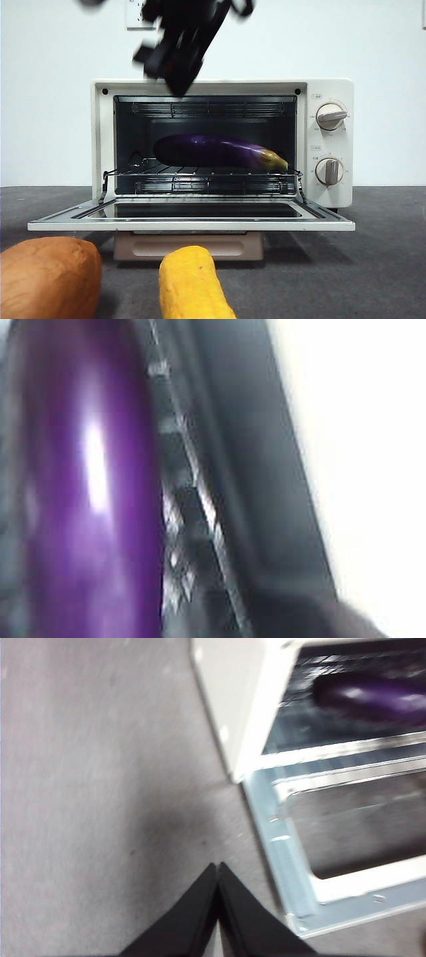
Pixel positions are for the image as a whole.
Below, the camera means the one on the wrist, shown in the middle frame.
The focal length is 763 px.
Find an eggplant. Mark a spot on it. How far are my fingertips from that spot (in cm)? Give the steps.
Where the fingertips would meet: pixel (163, 620), depth ~ 12.3 cm
Eggplant: pixel (83, 540), depth ~ 21.7 cm
Forward = object depth - fingertip depth = 21.7 - 12.3 = 9.4 cm
Right of the fingertips ~ -2.2 cm
Down from the fingertips ~ 0.0 cm
Total distance = sqrt(forward**2 + right**2 + down**2) = sqrt(9.4**2 + (-2.2)**2 + 0.0**2) = 9.7 cm
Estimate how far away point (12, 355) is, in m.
0.226
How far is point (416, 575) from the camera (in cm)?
17.5
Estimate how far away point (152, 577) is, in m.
0.220
